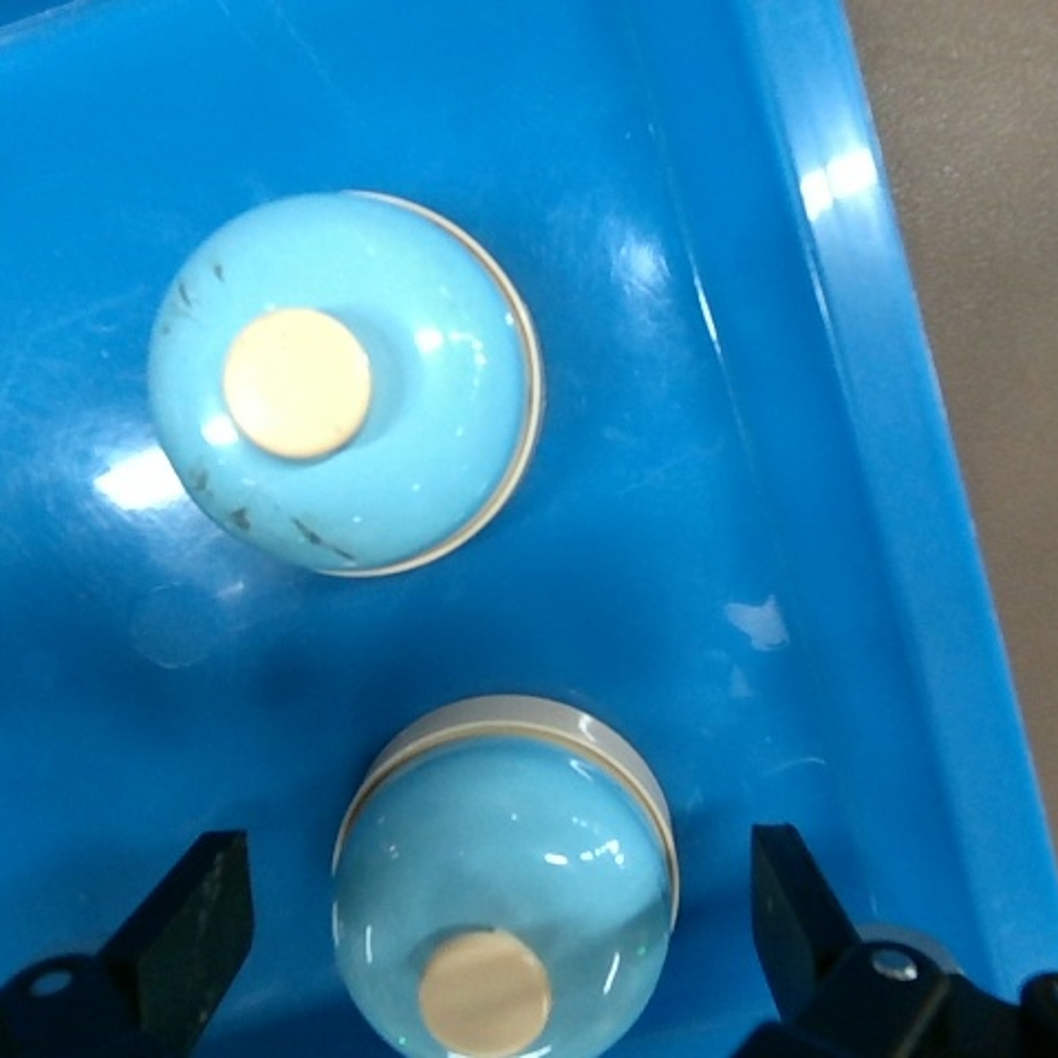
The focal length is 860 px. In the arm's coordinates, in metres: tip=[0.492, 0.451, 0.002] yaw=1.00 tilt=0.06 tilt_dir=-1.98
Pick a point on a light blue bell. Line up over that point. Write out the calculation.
Light blue bell: pixel (505, 860)
Where the gripper would land: (500, 843)
Gap right in the picture ≈ 0.005 m
Gap up in the picture ≈ 0.014 m
Picture right, in the arm's axes = (cos(yaw), sin(yaw)) = (cos(1.00), sin(1.00)) = (0.540, 0.841)
Picture up, in the arm's axes = (-sin(yaw), cos(yaw)) = (-0.841, 0.540)
Move = gap right · picture right + gap up · picture up = 0.005 · (0.540, 0.841) + 0.014 · (-0.841, 0.540) = (-0.009, 0.012) m
New position = tip + move = (0.492, 0.451) + (-0.009, 0.012) = (0.483, 0.463) m
Distance to move = √((-0.009)² + 0.012²) = 0.015 m
Lined up before the move (within 0.02 m)? 0.015 < 0.02, so yes
